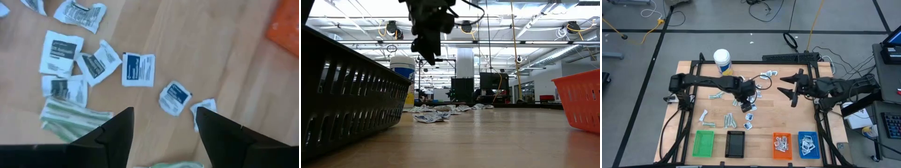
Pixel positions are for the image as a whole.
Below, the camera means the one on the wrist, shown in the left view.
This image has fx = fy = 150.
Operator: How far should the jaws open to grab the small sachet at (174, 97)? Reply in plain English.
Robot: Around 1.8 inches across.
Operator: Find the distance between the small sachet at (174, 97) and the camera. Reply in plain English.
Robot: Approximately 9.4 inches.
